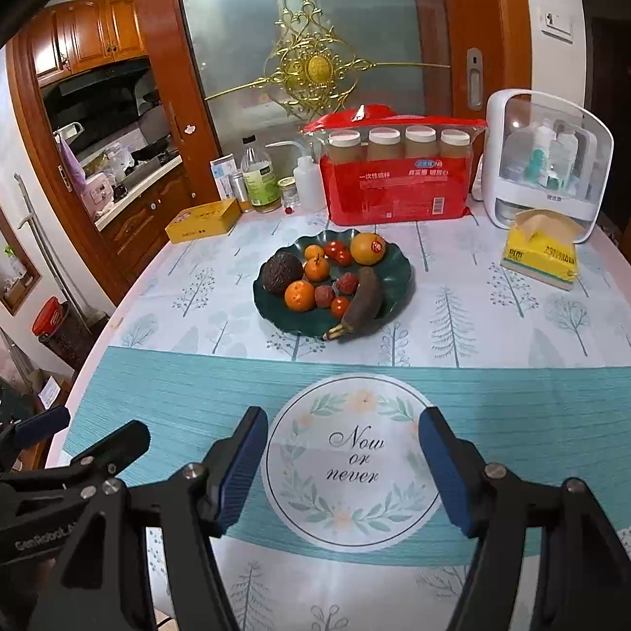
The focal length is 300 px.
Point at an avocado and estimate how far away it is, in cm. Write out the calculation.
Pixel: (283, 268)
Edge pixels: (263, 287), (297, 258)
Apparent size = sqrt((297 - 263)^2 + (287 - 258)^2) = 45 px
True size ≈ 6.6 cm
Distance from the camera = focal length * true size / apparent size = 300 * 6.6 / 45 = 44.0 cm
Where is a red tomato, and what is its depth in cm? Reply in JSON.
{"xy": [340, 301], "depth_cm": 40.4}
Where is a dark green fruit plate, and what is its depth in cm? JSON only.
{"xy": [394, 270], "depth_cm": 44.9}
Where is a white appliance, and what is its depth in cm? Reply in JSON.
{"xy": [548, 150], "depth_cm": 41.1}
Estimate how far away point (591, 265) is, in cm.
43.2
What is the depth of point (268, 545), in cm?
24.0
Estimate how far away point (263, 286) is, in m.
0.429
